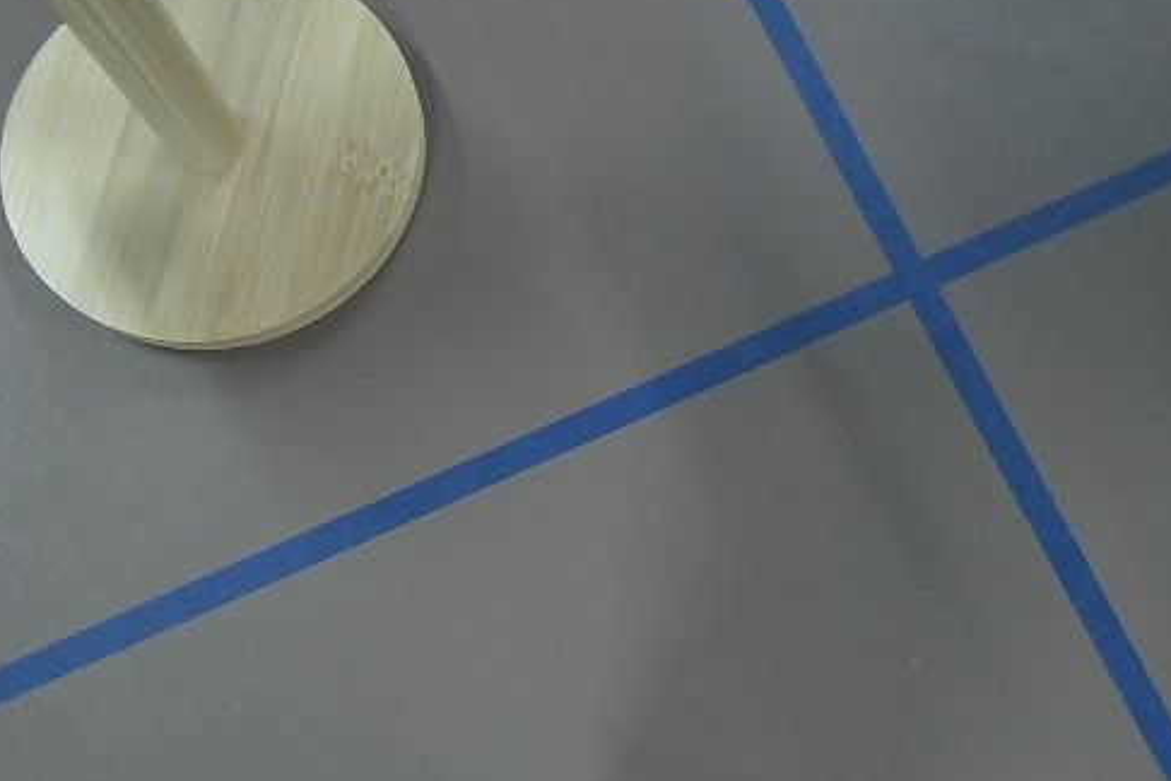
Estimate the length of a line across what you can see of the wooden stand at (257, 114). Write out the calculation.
Physical span ≈ 12.5 cm
Edge pixels: (6, 134), (417, 102)
Span in pixels = √((417 - 6)² + (134 - 102)²) = 412 px
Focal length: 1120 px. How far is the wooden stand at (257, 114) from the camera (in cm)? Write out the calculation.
Depth = focal length · physical span / span in pixels = 1120 · 12.5 / 412 = 34.0 cm
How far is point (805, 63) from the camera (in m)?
0.359
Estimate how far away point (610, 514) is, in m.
0.329
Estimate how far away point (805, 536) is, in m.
0.328
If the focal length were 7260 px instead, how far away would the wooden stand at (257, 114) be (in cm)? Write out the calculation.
Depth = focal length · physical span / span in pixels = 7260 · 12.5 / 412 = 220.3 cm
